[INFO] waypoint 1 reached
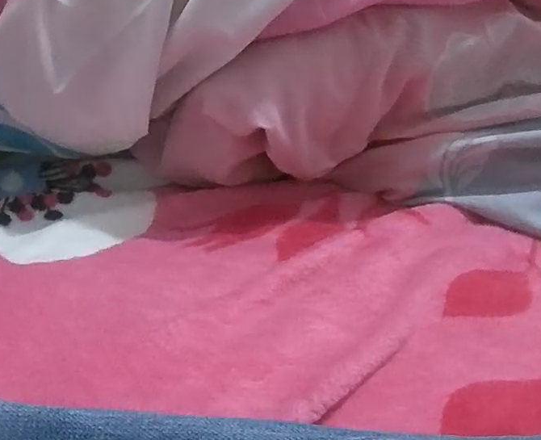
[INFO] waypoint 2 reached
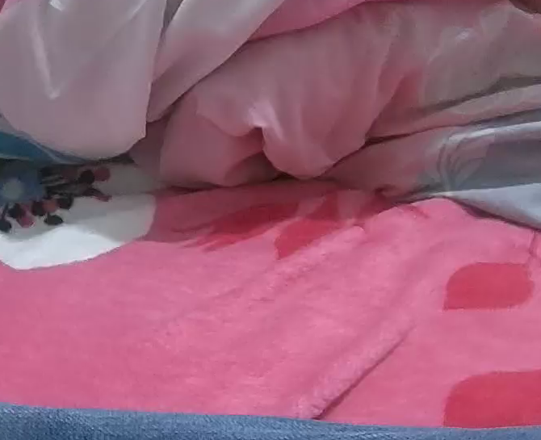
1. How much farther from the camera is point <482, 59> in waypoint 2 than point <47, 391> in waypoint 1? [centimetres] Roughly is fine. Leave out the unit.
12
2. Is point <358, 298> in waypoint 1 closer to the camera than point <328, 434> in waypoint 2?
No.
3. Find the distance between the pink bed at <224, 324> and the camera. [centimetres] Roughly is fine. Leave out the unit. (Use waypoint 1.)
25
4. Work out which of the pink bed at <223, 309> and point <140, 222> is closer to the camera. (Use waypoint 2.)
pink bed at <223, 309>
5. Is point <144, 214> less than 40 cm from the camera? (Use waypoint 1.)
Yes.
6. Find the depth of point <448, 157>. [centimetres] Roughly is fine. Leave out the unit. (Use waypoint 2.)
34
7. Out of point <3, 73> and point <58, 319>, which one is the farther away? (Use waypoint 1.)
point <3, 73>
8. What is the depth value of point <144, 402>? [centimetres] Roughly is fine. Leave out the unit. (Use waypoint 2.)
20
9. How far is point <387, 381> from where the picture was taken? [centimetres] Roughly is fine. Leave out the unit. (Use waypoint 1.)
22
